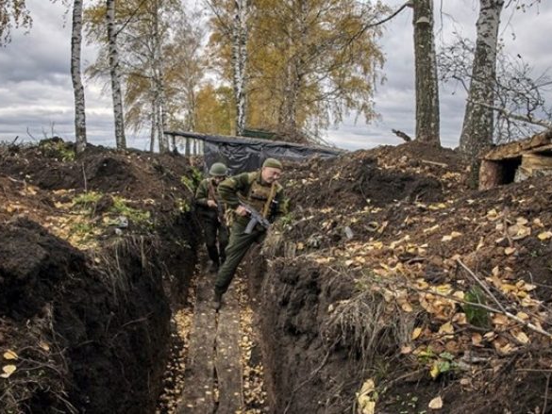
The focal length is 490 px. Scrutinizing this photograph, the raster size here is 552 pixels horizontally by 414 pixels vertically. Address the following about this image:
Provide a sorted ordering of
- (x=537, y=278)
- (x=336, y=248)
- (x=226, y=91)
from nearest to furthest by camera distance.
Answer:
(x=537, y=278) < (x=336, y=248) < (x=226, y=91)

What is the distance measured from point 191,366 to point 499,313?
431cm

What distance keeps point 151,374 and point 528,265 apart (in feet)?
12.5

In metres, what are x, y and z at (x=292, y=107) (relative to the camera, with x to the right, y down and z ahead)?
(0.71, -4.47, 21.94)

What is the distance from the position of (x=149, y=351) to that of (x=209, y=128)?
40841 mm

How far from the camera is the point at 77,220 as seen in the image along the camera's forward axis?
6.21m

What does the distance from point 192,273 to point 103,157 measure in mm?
2835

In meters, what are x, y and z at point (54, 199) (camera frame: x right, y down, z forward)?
(-3.37, -0.11, 7.21)

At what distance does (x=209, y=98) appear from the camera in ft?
130

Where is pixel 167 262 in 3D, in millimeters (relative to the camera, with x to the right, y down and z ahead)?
(-1670, 856, 7380)

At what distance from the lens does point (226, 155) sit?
15665mm

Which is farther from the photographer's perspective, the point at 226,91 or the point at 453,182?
the point at 226,91

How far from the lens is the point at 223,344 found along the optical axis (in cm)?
674

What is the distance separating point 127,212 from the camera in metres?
6.71

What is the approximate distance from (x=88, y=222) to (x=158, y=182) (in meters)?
3.72

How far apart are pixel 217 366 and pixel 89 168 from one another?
4.53 metres

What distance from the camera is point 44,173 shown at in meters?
8.52

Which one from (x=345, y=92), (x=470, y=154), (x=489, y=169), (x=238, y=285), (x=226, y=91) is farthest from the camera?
(x=226, y=91)

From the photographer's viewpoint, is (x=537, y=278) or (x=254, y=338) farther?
(x=254, y=338)

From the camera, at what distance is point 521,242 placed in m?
3.95

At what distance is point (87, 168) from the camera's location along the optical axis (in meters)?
8.66

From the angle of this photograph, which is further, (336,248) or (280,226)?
(280,226)

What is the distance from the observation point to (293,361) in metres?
4.57
